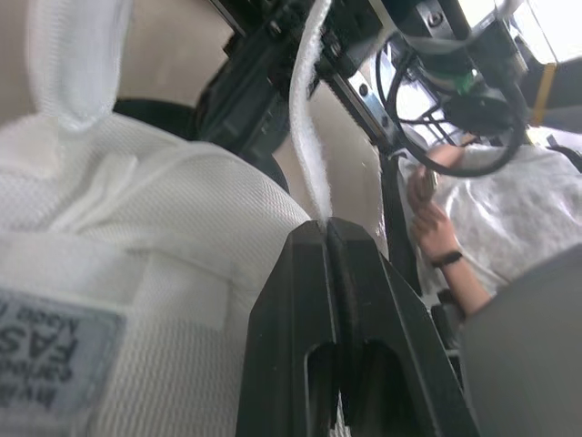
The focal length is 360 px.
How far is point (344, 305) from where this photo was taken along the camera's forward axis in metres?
0.06

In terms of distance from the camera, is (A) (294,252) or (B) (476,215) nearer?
(A) (294,252)

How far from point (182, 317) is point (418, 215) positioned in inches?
31.57

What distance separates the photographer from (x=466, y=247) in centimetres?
84.3

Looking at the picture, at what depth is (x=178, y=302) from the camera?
7.9 centimetres

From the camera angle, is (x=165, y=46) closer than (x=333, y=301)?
No

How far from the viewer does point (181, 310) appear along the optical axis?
78 millimetres

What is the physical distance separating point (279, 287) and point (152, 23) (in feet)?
0.61

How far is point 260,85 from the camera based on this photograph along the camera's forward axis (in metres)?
0.12

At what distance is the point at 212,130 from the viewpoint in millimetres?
116

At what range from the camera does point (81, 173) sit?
8.2 centimetres

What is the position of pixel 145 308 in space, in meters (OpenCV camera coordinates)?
(-0.031, 0.019, 0.073)

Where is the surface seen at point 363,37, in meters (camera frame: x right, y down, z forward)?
(0.026, -0.068, 0.136)

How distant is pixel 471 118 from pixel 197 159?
27.3 cm

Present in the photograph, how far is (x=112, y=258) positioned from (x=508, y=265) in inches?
35.50

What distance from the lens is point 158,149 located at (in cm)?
10.1

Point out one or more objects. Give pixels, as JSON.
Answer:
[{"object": "thin white strap", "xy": [305, 137]}]

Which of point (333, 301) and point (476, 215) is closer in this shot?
point (333, 301)
